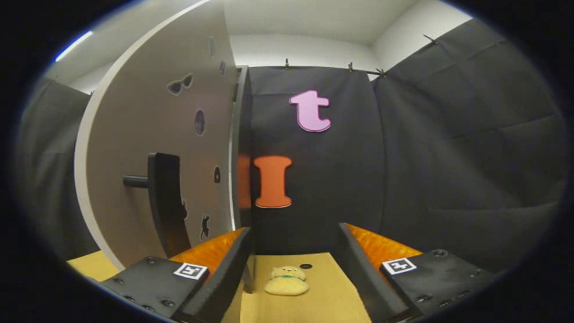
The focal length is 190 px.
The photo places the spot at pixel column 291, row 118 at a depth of 0.997 m.
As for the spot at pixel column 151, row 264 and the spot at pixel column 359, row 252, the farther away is the spot at pixel column 359, row 252.
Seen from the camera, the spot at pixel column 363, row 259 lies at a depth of 0.095 m.
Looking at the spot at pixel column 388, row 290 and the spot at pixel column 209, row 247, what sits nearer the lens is the spot at pixel column 388, row 290.
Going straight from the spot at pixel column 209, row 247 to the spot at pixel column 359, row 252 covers 0.102 m.
